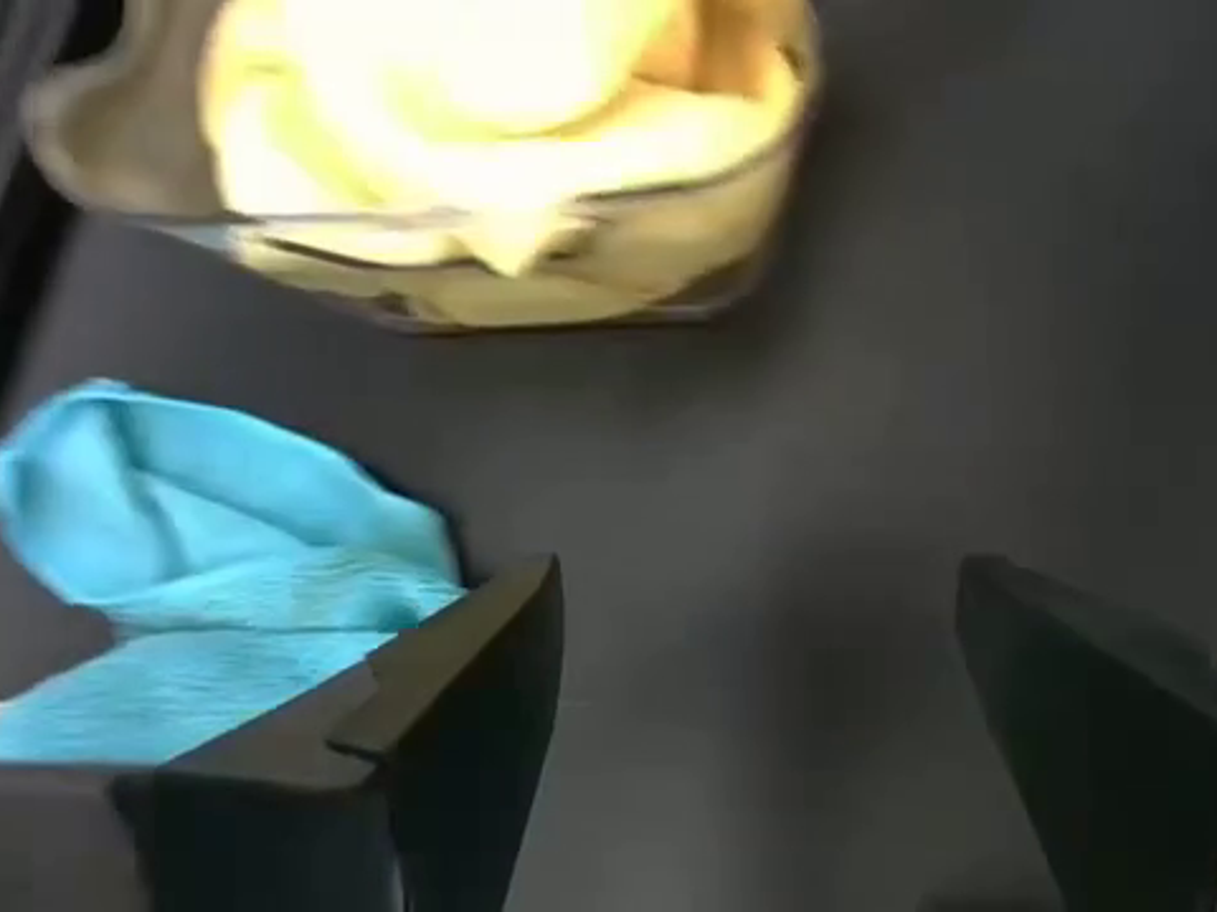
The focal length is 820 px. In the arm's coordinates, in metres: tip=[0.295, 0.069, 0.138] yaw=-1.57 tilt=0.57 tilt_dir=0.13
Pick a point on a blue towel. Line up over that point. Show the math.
Blue towel: pixel (188, 518)
Going straight down, the gripper lands at: (763, 627)
Error right in the image ≈ -0.173 m
Error up in the image ≈ 0.032 m
Image right, in the arm's axes = (cos(yaw), sin(yaw)) = (cos(-1.57), sin(-1.57)) = (0.001, -1.000)
Image up, in the arm's axes = (-sin(yaw), cos(yaw)) = (1.000, 0.001)
Move = error right × image right + error up × image up = -0.173 × (0.001, -1.000) + 0.032 × (1.000, 0.001) = (0.032, 0.173) m
New position = tip + move = (0.295, 0.069) + (0.032, 0.173) = (0.327, 0.242) m
Length of the move = √(0.032² + 0.173²) = 0.176 m
Lined up before the move (within 0.02 m)? 0.176 ≥ 0.02, so no
